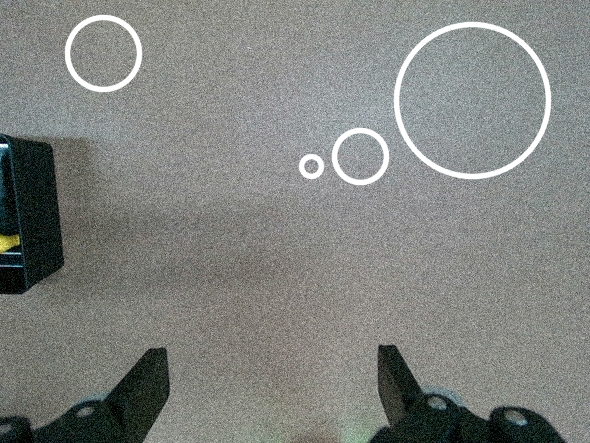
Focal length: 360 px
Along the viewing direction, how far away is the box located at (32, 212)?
roughly 0.552 metres
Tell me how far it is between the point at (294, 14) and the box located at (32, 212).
roughly 0.516 metres
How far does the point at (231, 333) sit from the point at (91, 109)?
roughly 0.460 metres
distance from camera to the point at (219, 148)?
roughly 0.602 metres
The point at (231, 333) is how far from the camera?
roughly 0.662 metres
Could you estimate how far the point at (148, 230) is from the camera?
roughly 0.630 metres
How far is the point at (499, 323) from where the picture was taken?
roughly 0.646 metres
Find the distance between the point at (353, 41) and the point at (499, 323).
roughly 0.554 metres
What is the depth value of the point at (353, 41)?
roughly 0.567 metres
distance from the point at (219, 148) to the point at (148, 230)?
roughly 0.194 metres
